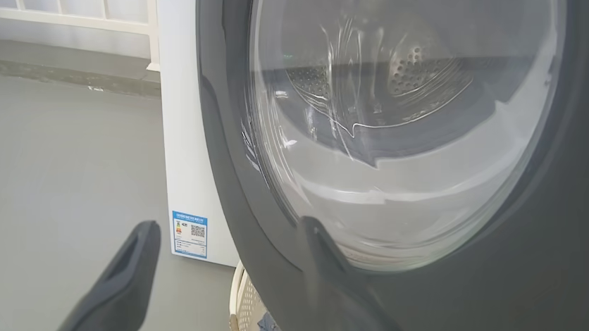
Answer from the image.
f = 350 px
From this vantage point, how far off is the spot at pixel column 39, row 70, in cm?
Approximately 113.6 cm.
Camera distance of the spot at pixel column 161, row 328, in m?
0.531 m from the camera.
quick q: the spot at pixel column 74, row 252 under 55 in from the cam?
Yep.
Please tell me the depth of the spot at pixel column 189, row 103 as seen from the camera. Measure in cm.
Somewhere near 46.5 cm.
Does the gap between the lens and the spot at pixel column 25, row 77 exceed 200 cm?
Nope.
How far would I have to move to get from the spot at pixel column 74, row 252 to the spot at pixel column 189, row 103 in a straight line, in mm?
404 mm
